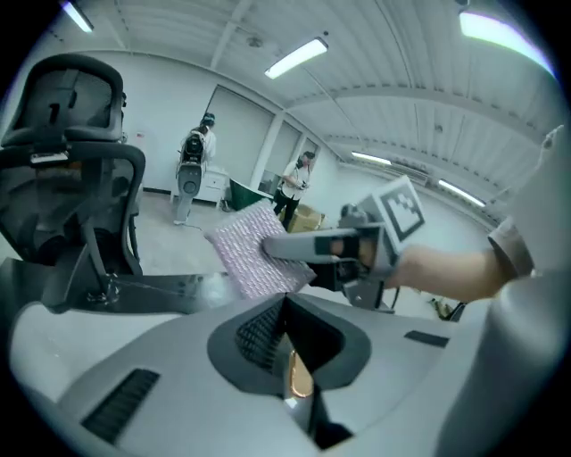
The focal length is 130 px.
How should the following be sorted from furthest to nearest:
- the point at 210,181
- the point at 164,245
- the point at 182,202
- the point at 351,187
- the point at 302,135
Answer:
the point at 351,187, the point at 302,135, the point at 210,181, the point at 182,202, the point at 164,245

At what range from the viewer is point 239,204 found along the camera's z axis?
115.02 inches

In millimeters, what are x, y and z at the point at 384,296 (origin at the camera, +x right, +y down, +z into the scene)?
(1823, 1255, 1932)

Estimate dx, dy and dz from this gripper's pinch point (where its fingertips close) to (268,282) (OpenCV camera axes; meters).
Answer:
(-0.025, 0.010, 0.038)

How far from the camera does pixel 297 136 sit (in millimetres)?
3524

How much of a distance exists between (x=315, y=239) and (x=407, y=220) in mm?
99

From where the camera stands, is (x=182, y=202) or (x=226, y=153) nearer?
(x=182, y=202)

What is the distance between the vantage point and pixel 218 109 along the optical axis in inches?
83.90

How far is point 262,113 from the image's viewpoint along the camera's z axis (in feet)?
8.917

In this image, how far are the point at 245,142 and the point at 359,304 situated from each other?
3654 millimetres

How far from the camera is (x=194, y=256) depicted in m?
1.273

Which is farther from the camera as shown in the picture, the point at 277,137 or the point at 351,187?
the point at 351,187

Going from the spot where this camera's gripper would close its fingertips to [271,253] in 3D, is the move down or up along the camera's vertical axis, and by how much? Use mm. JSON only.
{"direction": "up", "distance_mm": 23}

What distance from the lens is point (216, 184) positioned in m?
2.463

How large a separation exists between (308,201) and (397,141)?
320.9cm

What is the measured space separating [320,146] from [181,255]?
4599 mm

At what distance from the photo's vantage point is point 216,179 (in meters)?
2.418

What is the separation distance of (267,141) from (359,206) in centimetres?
366.7

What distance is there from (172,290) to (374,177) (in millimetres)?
5315

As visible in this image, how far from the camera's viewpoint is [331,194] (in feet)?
16.896

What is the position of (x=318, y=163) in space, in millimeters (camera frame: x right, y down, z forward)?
(1182, -2148, 4213)

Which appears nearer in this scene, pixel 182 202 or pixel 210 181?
pixel 182 202

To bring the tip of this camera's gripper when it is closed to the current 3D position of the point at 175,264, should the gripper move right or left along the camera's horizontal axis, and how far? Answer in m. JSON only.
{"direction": "left", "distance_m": 1.048}

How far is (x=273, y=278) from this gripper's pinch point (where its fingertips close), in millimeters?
46

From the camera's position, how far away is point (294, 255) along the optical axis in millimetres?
140

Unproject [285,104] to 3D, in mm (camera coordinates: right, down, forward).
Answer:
(29, -2942, 2565)

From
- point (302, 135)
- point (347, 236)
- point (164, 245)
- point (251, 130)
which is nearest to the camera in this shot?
point (347, 236)
